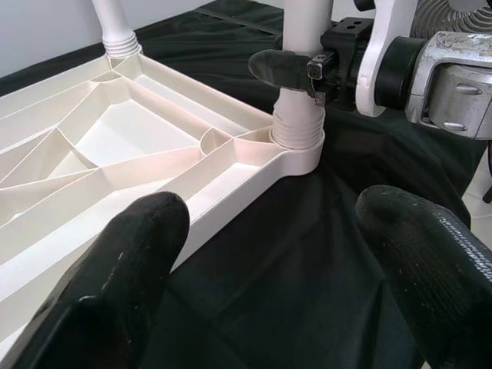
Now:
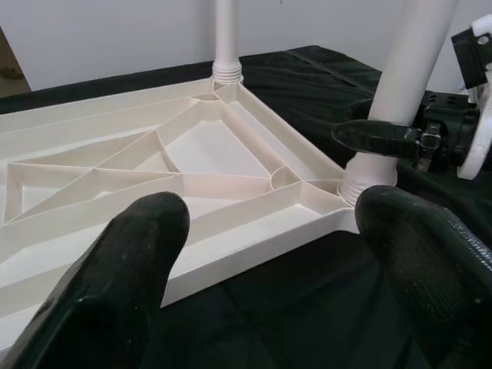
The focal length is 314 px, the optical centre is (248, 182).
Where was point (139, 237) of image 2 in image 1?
on the gripper
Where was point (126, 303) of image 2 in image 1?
on the gripper
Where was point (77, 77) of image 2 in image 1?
out of view
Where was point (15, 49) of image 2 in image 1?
out of view
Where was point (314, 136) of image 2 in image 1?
[238, 95]
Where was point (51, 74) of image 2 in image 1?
out of view
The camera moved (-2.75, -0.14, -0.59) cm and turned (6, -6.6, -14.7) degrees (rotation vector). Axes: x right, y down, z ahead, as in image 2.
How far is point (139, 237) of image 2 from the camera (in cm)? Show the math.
Same point in image 1: it moves with the camera, so can't triangulate
Depth ≈ 7.0 cm
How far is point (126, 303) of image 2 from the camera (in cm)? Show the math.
Same point in image 1: it moves with the camera, so can't triangulate
Depth ≈ 6.1 cm
